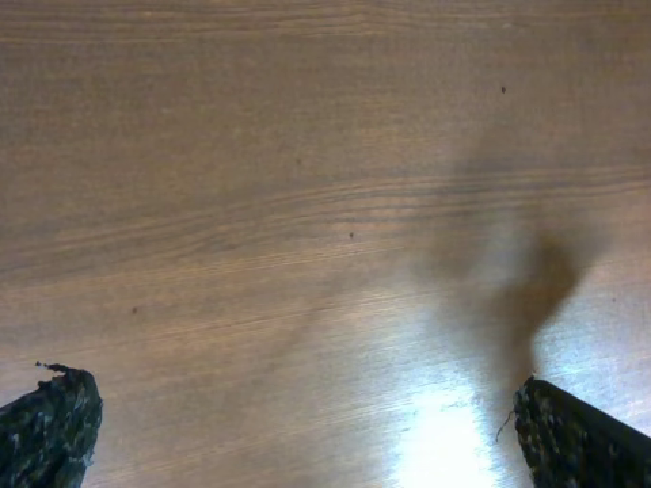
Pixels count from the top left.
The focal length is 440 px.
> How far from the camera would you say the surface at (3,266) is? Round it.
32 cm from the camera.
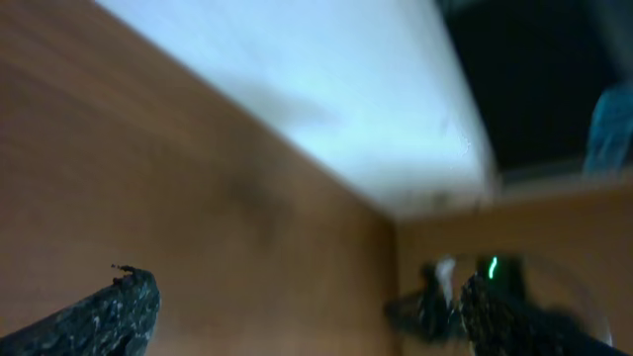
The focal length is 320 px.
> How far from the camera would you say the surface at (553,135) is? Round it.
81 cm from the camera.
